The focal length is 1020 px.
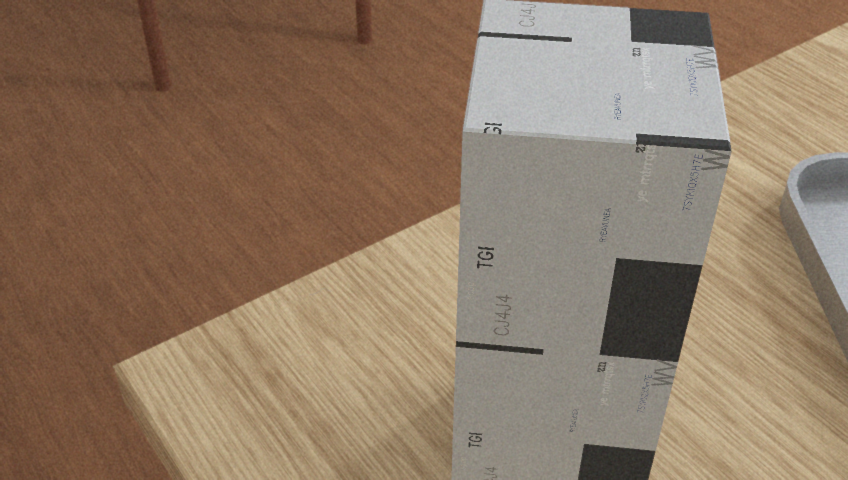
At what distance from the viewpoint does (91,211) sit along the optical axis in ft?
5.06

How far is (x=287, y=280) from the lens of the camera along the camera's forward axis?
1432 millimetres

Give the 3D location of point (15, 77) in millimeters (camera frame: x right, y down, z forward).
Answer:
(-725, -288, 1812)

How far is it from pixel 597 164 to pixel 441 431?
190 millimetres

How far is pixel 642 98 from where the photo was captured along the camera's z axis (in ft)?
0.94

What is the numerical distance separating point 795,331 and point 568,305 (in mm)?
208

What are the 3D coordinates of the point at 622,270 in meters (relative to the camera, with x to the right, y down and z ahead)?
(0.059, 0.009, 0.301)

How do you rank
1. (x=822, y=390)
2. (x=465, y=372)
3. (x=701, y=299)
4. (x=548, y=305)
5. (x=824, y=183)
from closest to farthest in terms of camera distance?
(x=548, y=305), (x=465, y=372), (x=822, y=390), (x=701, y=299), (x=824, y=183)

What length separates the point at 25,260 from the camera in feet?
4.79

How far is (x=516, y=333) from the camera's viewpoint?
32.5 cm

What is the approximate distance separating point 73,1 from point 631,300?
6.321 ft

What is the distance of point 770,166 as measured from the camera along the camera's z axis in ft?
1.86

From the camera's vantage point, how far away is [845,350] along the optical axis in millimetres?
463

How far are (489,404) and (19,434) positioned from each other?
1037mm

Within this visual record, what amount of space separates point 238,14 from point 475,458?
1.73 metres

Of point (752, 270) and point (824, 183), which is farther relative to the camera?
point (824, 183)

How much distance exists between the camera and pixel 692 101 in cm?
28.4

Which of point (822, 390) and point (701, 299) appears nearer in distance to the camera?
point (822, 390)

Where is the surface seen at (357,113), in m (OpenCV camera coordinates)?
(-0.113, -0.214, 1.731)

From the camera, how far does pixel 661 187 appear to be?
0.915ft

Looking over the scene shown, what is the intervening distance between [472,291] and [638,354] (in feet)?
0.19

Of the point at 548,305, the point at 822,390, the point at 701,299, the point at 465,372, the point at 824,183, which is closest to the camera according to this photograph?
the point at 548,305
